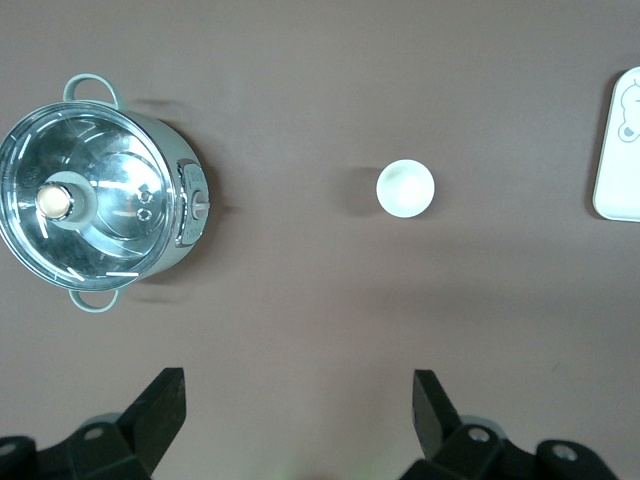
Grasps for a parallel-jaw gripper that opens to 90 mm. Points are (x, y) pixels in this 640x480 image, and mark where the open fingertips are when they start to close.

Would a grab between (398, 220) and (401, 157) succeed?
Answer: Yes

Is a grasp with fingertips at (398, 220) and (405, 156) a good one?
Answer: Yes

